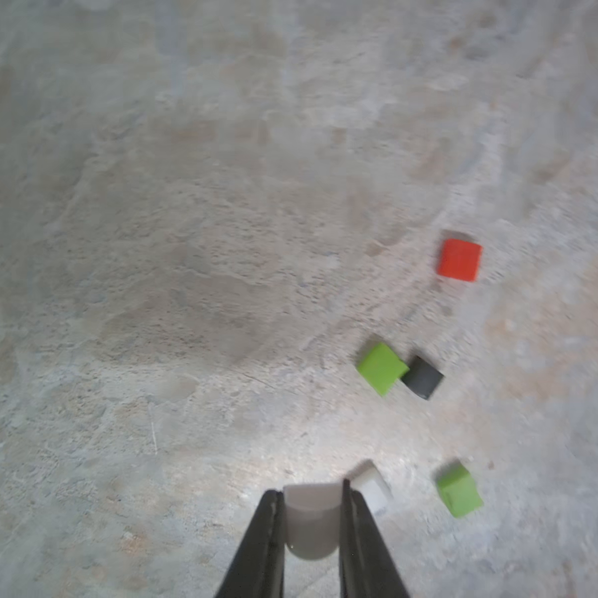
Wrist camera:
**Question:** I'm about to grab the red cap seen at (460, 258). How wide is it (millimetres)?
**Answer:** 19

**Question:** Check which of the pale cap seen at (311, 522) and the black cap seen at (421, 376) is farther from the camera.
**Answer:** black cap

**Question:** Camera-to-green cap seen at (379, 367) range (millimetres)?
**Answer:** 153

